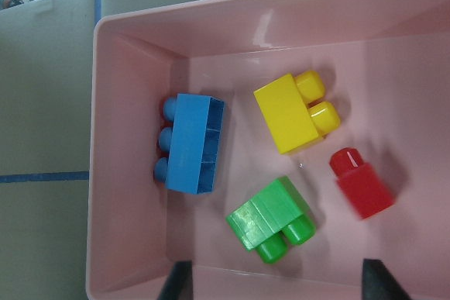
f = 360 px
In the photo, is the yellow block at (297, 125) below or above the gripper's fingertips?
In the photo, the yellow block at (297, 125) is above the gripper's fingertips.
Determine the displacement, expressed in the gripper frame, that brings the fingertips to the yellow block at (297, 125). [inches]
Move 1.1 in right, 2.4 in up and 6.2 in forward.
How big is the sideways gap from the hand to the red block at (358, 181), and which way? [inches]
Probably 2.9 in right.
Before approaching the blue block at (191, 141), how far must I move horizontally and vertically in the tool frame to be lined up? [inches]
The in-plane displacement from the gripper axis to the blue block at (191, 141) amounts to 2.7 in left and 1.8 in up.
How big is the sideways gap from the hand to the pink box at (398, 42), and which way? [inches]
Probably 4.6 in right.
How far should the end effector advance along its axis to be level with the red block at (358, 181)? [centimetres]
About 12.8 cm along the axis.
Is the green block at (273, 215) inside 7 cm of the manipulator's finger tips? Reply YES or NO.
NO.
